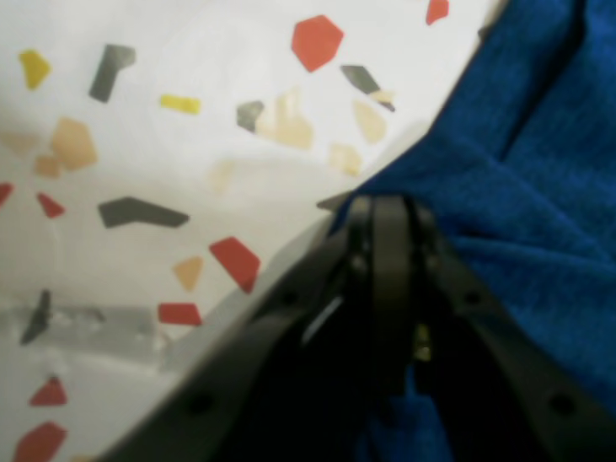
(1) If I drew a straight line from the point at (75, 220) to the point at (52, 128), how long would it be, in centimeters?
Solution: About 2.5 cm, straight-line.
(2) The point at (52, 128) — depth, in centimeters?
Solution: Roughly 13.7 cm.
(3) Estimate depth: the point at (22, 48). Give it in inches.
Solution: Close to 5.4 in.
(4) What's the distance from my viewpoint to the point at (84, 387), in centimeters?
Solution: 13.0 cm or so.
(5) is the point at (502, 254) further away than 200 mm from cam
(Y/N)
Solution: N
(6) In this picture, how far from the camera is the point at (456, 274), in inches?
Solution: About 3.6 in.
